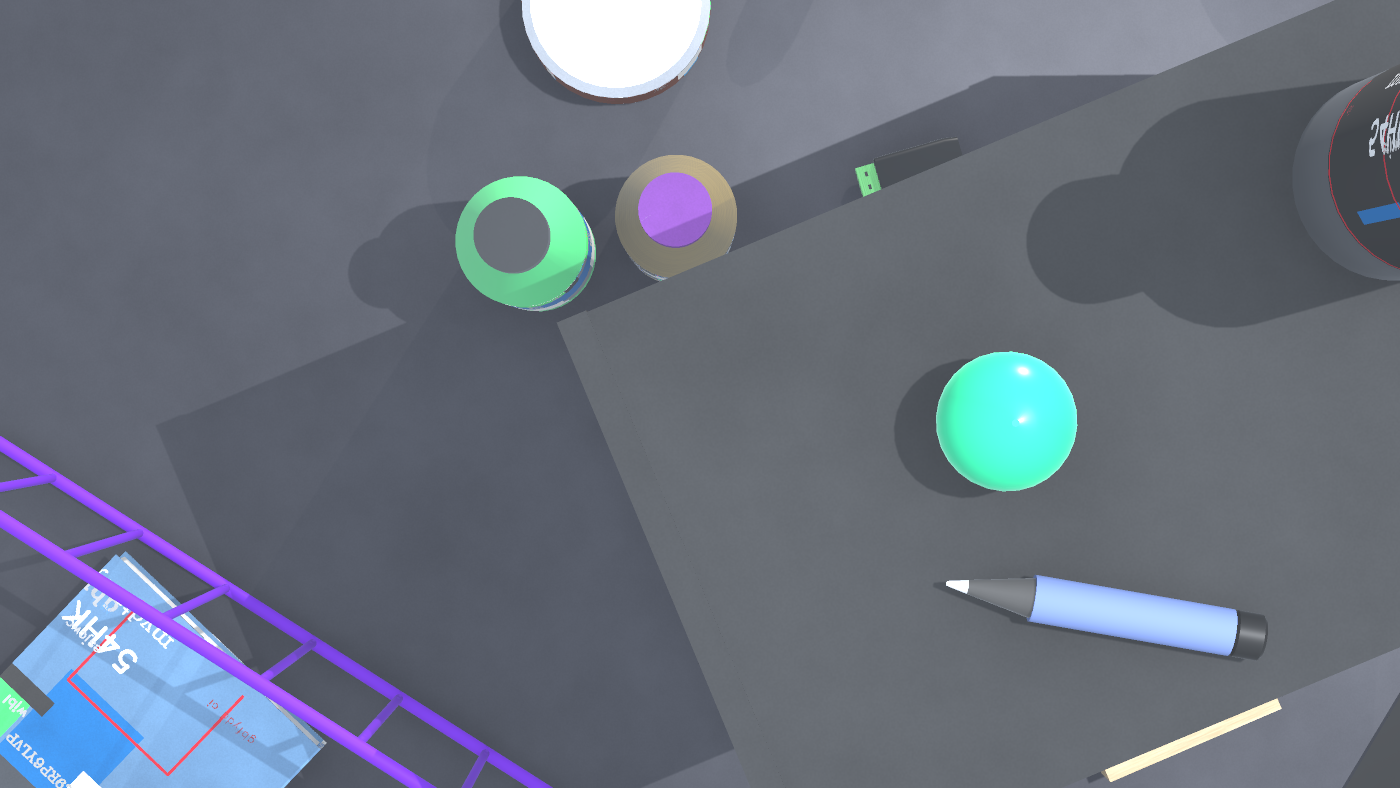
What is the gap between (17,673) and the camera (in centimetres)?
109.9

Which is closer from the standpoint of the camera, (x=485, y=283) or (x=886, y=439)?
(x=886, y=439)

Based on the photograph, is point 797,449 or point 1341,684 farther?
point 1341,684

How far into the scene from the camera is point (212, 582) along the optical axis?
3.646 ft

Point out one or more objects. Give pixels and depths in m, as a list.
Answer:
- ball [1006, 421]: 0.665 m

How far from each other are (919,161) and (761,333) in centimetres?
41.9

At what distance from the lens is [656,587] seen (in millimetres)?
1119

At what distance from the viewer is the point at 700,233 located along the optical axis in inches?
38.37

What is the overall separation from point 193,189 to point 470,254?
0.631ft

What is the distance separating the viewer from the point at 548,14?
108.0 centimetres

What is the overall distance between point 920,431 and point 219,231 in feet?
1.670

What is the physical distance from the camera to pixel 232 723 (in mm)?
1100

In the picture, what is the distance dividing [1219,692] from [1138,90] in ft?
0.584

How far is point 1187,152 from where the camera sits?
2.310ft

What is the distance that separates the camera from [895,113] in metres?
1.116

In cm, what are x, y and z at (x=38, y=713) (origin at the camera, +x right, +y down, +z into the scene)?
(-30.2, 14.6, 110.0)

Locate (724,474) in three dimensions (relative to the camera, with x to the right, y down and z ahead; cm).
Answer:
(0.7, 2.4, 70.5)

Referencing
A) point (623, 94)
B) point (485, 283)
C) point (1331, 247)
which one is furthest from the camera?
point (623, 94)
